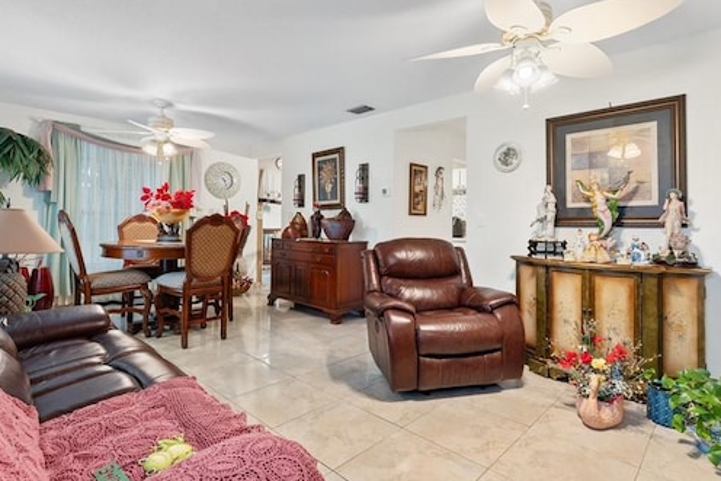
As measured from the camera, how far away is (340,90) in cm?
359

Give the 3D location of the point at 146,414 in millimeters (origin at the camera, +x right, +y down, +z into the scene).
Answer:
(-649, 529, 1210)

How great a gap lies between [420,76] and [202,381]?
9.38 ft

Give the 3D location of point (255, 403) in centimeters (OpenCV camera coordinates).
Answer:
(-62, 96, 233)

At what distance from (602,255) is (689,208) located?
2.04ft

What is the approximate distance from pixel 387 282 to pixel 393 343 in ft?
2.27

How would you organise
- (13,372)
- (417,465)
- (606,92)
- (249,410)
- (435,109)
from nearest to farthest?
(13,372) < (417,465) < (249,410) < (606,92) < (435,109)

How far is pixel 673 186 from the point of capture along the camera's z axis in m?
2.49

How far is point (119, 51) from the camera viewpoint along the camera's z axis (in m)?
2.82

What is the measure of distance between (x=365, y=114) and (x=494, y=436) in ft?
11.4

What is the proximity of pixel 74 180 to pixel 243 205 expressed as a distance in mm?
2235

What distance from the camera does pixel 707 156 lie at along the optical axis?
2.38 m

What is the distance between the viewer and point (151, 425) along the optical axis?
113 cm

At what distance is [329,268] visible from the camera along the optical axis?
4148 millimetres

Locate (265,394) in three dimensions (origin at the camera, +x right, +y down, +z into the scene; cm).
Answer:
(-59, 96, 245)

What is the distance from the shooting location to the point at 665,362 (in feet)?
7.39

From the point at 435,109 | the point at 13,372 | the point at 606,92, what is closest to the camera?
the point at 13,372

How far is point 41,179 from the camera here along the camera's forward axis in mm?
4277

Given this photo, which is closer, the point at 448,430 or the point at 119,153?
the point at 448,430

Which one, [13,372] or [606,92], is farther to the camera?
[606,92]

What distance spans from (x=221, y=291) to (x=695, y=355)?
356 centimetres

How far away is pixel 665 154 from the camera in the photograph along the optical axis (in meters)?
2.52

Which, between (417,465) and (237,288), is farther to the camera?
(237,288)
